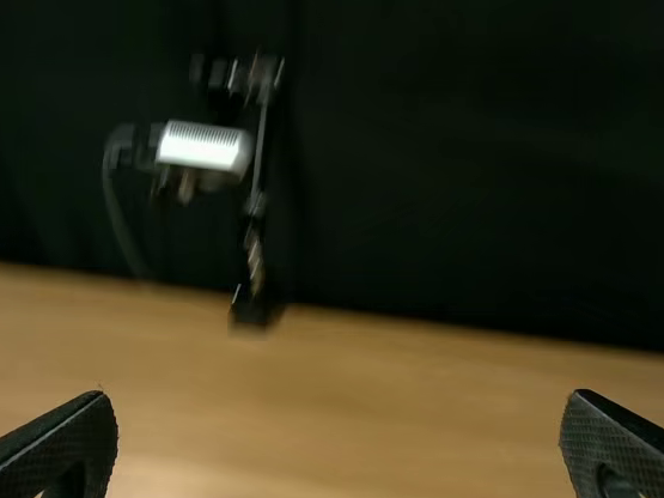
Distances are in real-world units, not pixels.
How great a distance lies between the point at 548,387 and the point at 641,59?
0.368 metres

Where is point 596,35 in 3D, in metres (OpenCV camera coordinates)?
(0.273, -0.221, 0.471)

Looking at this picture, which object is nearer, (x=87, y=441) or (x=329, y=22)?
(x=87, y=441)

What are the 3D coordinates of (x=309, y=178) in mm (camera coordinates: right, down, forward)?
(-31, -97, 642)

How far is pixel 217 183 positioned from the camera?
0.433 m

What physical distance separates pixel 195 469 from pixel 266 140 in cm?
38.4

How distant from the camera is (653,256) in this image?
1.874 feet

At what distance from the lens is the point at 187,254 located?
743mm

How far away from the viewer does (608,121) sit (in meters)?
0.506

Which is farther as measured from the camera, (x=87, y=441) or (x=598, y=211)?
(x=598, y=211)

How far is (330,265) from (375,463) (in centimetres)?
31.7

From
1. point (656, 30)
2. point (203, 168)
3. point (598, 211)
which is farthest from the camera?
point (598, 211)

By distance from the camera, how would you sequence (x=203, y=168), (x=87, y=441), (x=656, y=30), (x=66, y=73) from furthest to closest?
1. (x=66, y=73)
2. (x=656, y=30)
3. (x=203, y=168)
4. (x=87, y=441)

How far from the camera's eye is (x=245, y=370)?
0.554 metres

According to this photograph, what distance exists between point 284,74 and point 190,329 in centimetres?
34.8

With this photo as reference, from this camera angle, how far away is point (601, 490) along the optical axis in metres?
0.081

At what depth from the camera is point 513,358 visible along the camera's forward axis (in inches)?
22.40

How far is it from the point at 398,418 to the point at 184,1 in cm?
54.7

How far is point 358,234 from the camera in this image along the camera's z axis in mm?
669

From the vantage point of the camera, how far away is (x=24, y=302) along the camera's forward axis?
2.127 ft

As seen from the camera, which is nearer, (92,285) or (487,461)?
(487,461)

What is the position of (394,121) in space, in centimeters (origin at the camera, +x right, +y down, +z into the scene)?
(7.7, -15.7, 57.2)

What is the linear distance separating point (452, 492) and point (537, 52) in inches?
18.06
